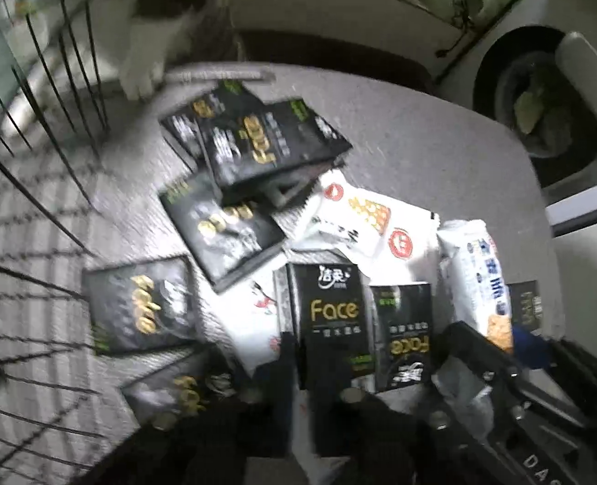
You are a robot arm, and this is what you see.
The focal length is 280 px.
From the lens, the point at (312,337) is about 115 millimetres away.
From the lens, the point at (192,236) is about 125 millimetres away.
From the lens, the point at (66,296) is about 111 millimetres away.
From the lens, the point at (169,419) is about 67 millimetres away.
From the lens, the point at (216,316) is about 128 millimetres away.
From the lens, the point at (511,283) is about 174 millimetres away.
